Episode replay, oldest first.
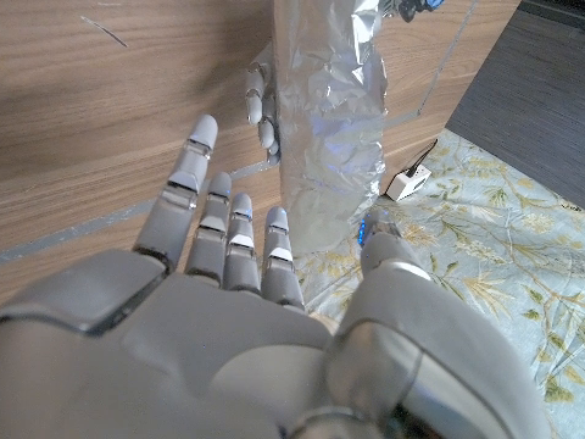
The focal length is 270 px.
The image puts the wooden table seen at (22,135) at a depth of 23.7 centimetres.
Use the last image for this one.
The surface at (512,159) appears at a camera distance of 180.7 centimetres.
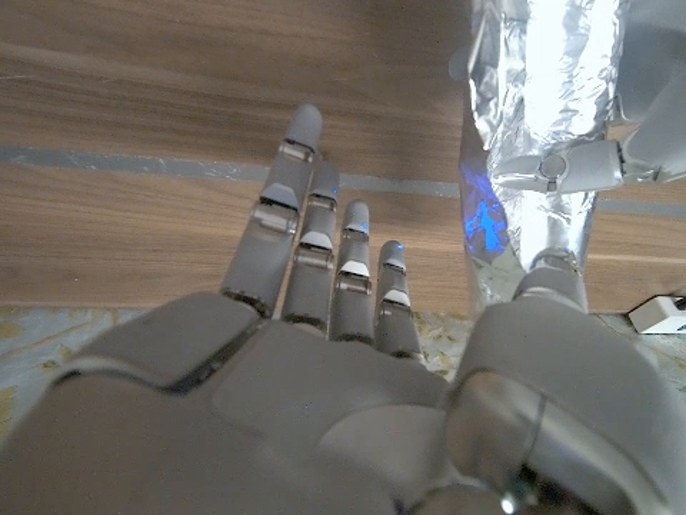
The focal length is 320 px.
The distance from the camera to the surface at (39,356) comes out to 48.6 centimetres.
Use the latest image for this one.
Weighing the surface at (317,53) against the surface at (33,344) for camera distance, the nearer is the surface at (317,53).
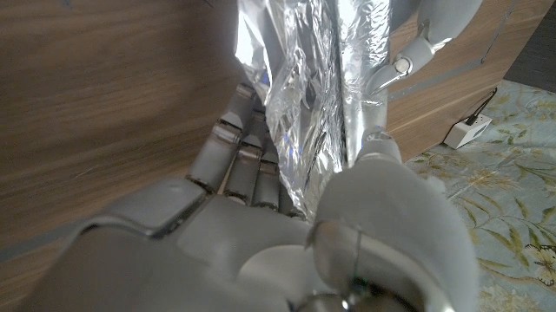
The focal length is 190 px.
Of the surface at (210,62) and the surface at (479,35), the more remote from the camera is the surface at (479,35).
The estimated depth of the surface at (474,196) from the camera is 46.8 centimetres.
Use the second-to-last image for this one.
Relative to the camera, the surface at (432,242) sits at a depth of 42.4 centimetres.
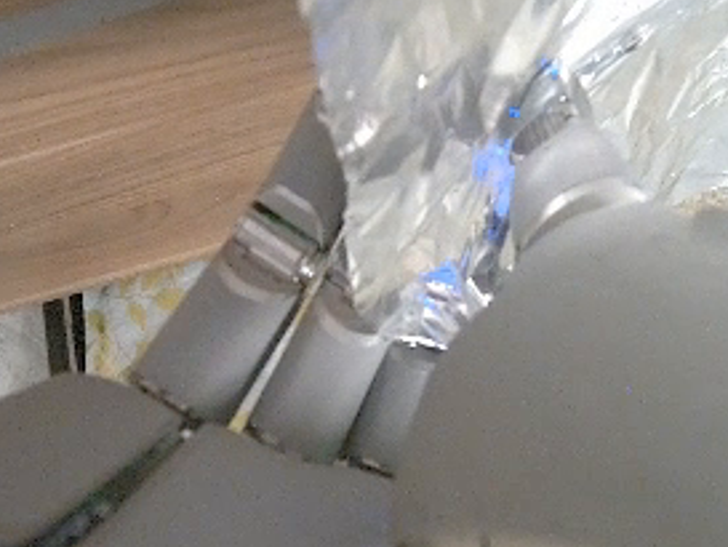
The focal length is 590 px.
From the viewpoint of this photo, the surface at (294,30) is 39.0 centimetres away.
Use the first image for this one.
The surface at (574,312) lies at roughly 60.4 centimetres from the camera.
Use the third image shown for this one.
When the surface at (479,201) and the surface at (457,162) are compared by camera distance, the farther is the surface at (457,162).
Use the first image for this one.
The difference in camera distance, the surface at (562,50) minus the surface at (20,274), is 126.8 centimetres.
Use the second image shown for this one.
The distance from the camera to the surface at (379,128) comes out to 30.1 centimetres.
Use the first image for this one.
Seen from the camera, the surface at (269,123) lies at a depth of 27.9 centimetres.
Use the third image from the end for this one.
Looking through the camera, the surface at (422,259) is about 45.2 centimetres away.
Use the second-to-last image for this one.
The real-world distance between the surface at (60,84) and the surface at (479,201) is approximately 73.9 centimetres.
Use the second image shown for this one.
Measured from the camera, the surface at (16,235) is 40.0 centimetres away.
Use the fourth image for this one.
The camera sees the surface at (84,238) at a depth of 53.6 centimetres.
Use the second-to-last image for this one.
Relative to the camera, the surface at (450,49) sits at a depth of 41.4 centimetres.
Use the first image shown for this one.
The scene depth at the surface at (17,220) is 27.5 centimetres.
